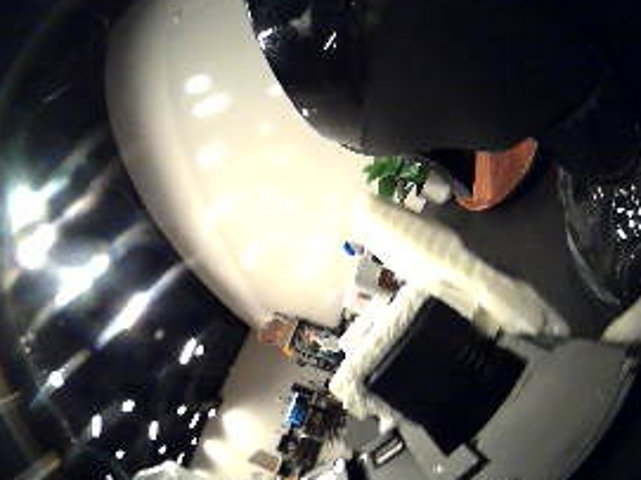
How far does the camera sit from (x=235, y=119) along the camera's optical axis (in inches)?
32.33

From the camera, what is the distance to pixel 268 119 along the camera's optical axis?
775mm

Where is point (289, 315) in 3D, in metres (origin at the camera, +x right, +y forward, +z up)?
(-0.485, 2.616, -1.162)

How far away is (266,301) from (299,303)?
68.8 cm

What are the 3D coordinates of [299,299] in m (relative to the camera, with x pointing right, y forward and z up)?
(-0.254, 2.022, -0.687)

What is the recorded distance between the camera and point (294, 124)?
0.757m

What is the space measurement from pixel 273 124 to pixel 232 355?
6914 millimetres

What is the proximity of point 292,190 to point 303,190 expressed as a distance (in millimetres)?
78

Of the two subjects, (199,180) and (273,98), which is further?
(199,180)

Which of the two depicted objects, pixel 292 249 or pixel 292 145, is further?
pixel 292 249

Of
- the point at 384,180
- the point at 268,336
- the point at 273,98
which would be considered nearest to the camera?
the point at 384,180

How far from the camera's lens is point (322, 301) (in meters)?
1.845

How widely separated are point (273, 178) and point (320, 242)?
524 millimetres

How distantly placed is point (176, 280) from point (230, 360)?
149.80 inches

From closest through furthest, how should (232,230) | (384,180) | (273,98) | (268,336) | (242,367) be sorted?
(384,180) → (273,98) → (232,230) → (268,336) → (242,367)

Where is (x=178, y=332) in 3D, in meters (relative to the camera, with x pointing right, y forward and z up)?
(-3.290, 3.136, -2.060)

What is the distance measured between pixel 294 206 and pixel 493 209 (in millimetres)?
1014

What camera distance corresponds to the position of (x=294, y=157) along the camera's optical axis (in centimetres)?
88.2

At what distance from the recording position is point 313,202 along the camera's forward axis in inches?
40.84

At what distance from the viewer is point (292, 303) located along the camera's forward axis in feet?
7.251

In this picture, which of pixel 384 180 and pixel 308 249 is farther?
pixel 308 249

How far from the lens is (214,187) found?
126.1 cm

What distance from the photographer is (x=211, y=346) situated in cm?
420.3
